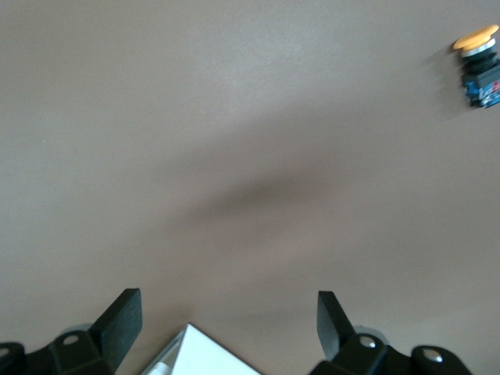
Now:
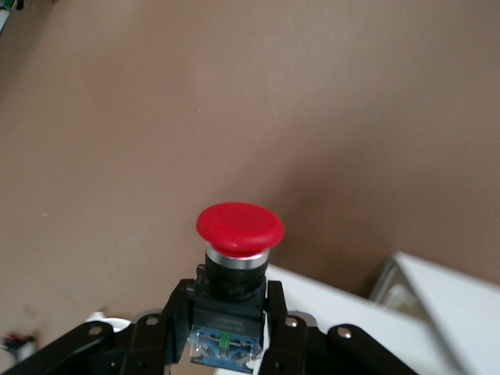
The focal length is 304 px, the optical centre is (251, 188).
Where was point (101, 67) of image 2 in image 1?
out of view
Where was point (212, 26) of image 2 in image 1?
[78, 74]
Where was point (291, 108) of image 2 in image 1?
[132, 178]
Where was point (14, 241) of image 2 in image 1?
out of view
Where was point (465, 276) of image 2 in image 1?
[239, 360]
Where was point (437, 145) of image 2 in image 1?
[246, 255]
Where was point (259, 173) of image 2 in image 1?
[89, 221]
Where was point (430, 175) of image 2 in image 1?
[235, 275]
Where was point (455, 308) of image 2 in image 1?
out of view
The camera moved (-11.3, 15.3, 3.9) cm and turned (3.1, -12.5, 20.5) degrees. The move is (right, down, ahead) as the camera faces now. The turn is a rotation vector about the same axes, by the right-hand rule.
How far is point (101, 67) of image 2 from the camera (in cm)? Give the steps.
Match in image 1: out of view, so can't triangulate
Depth ≈ 41.8 cm
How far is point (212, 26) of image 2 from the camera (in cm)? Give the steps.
Match in image 1: (78, 74)
Lens distortion: small
With the camera's turn undone = (78, 74) rotated by (-3.1, 12.5, -20.5) degrees = (136, 151)
Disparity in y = 151 - 26 = 125 px
Pixels from centre = 151 - 188 = -37 px
Depth = (focal length * move down - pixels from centre * move ahead) / disparity = (304 * 15.3 - (-37) * 3.9) / 125 = (4651.2 - (-144.3)) / 125 = 4795.5 / 125 = 38.4 cm
